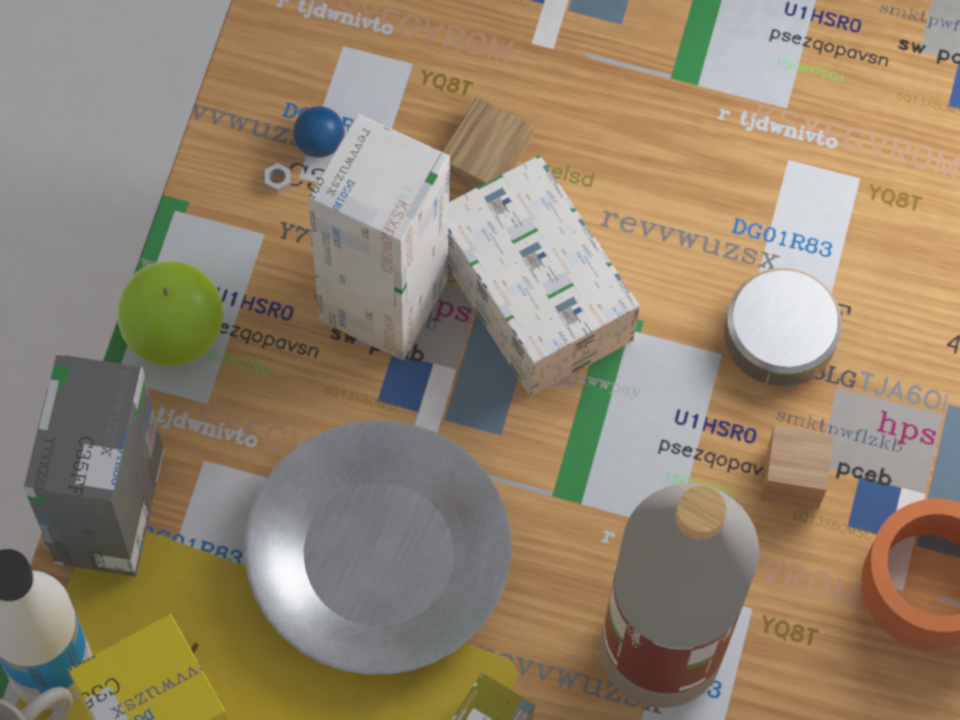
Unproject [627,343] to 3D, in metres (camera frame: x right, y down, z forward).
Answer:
(0.111, -0.012, 2.059)

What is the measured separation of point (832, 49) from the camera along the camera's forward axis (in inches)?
84.95

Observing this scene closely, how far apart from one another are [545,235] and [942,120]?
0.346 meters

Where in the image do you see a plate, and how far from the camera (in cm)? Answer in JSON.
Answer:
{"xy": [378, 547], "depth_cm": 199.3}

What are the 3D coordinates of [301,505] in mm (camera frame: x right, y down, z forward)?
(-130, 106, 1998)

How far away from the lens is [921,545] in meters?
2.006

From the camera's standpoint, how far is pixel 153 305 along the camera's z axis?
1990mm

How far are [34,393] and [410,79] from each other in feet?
2.862

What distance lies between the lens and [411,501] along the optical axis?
6.582 feet

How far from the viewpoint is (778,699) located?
196.1cm

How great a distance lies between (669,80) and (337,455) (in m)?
0.407

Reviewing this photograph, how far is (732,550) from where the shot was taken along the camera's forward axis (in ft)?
5.651

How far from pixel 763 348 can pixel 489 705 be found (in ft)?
1.113

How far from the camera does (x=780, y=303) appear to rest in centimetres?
203.8

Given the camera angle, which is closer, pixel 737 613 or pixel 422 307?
pixel 737 613

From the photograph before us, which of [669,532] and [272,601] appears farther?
[272,601]

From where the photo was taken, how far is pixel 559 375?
6.683 ft

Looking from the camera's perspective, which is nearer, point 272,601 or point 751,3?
point 272,601

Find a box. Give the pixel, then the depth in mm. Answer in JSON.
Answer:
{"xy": [380, 235], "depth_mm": 1860}
